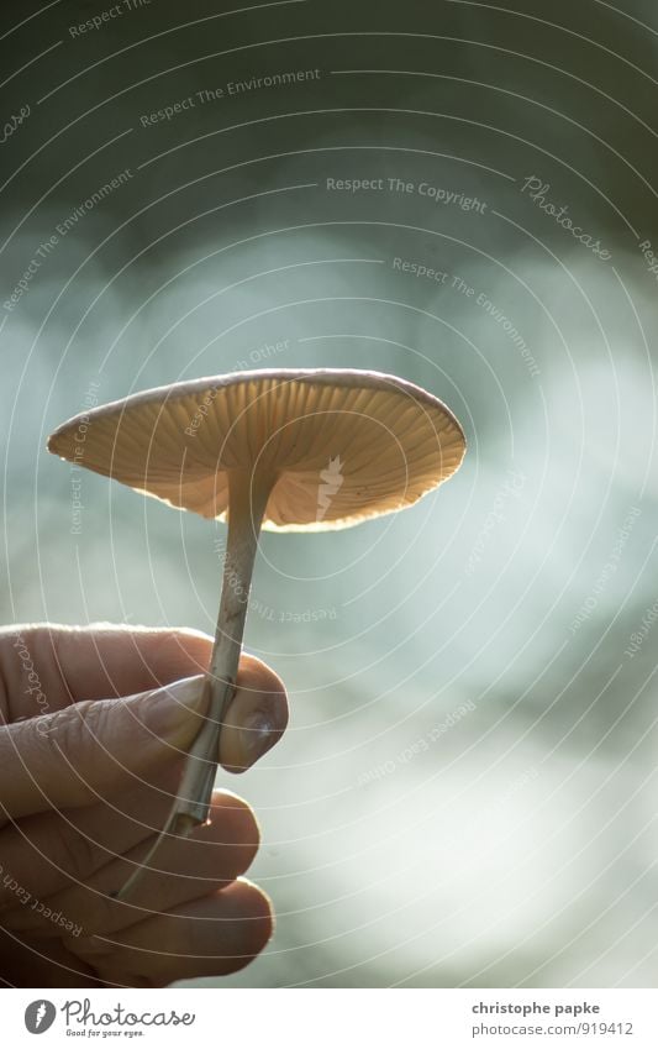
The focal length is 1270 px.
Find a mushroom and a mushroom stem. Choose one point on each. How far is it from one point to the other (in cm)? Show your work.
Mushroom: at (267, 483), depth ≈ 24.9 cm
Mushroom stem: at (220, 660), depth ≈ 23.4 cm
Difference in the image plane ≈ 3.4 cm
Depth difference = 24.9 − 23.4 = 1.5 cm
Distance = √(difference in the image plane² + depth difference²) = √(3.4² + 1.5²) = 3.7 cm
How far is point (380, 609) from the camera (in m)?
0.30
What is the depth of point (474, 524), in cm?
29.5
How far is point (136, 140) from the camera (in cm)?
31.2
